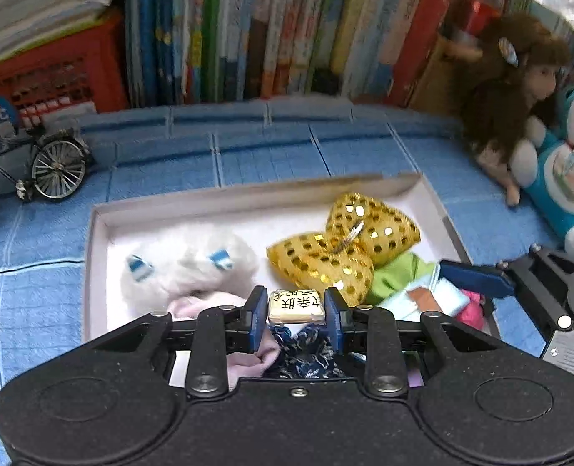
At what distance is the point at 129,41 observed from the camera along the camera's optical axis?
0.773 ft

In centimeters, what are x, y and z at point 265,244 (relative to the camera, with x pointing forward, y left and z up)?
(25.5, 1.8, -0.9)

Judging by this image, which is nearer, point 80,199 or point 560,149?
point 80,199

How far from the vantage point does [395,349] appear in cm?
7.4

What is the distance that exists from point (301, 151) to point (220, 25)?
16.7cm

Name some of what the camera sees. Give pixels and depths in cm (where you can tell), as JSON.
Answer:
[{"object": "fluffy white plush toy", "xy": [192, 264], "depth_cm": 16.9}, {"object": "little printed pillow", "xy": [296, 307]}, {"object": "shallow white cardboard box", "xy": [255, 202], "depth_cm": 26.1}, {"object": "glittery gold sequinned bow", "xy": [342, 248], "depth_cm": 22.3}]

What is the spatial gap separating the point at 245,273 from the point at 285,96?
0.915 ft

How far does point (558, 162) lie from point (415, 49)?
24.9 centimetres

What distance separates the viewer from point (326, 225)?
0.827ft

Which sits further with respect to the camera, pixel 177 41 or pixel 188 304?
pixel 177 41

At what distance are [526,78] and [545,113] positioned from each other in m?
0.08

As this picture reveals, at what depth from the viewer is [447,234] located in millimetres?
261

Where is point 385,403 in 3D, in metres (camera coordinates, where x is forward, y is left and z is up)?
(0.055, -0.020, -0.035)

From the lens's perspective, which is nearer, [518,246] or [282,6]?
[282,6]

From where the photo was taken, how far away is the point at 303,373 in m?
0.17

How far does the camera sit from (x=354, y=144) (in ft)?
1.13

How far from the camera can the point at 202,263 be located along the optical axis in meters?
0.17

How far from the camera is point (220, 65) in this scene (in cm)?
31.4
